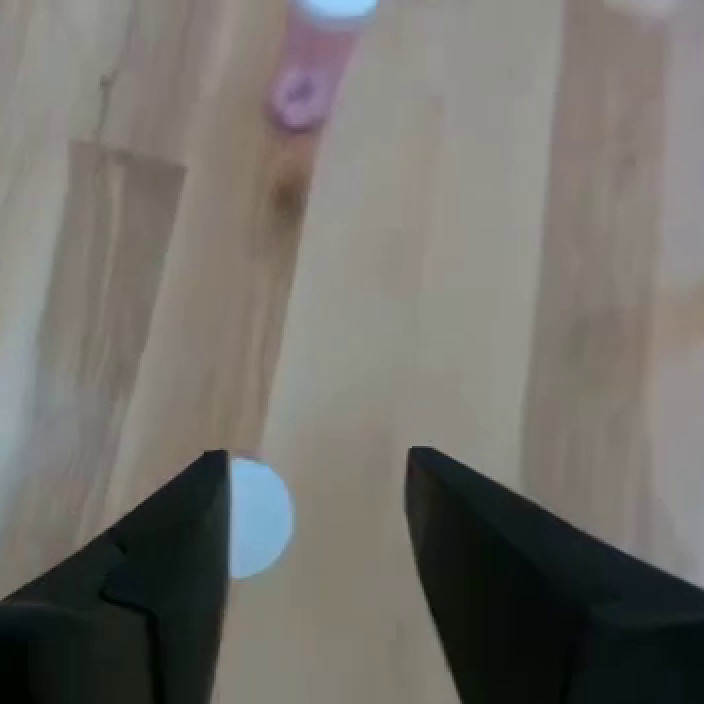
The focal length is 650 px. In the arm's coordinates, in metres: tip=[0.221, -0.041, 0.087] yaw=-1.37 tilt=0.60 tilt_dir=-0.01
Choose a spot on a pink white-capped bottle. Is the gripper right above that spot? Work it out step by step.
Pink white-capped bottle: pixel (299, 81)
Where the gripper would land: (246, 500)
Error right in the image ~ 0.014 m
Error up in the image ~ 0.136 m
Image right, in the arm's axes = (cos(yaw), sin(yaw)) = (cos(-1.37), sin(-1.37)) = (0.199, -0.980)
Image up, in the arm's axes = (-sin(yaw), cos(yaw)) = (0.980, 0.199)
Move = error right * image right + error up * image up = 0.014 * (0.199, -0.980) + 0.136 * (0.980, 0.199) = (0.136, 0.013) m
Goal = tip + move = (0.221, -0.041) + (0.136, 0.013) = (0.357, -0.028) m
Distance to move = sqrt(0.136**2 + 0.013**2) = 0.137 m
Lined up (within 0.02 m)? 0.137 >= 0.02, so no
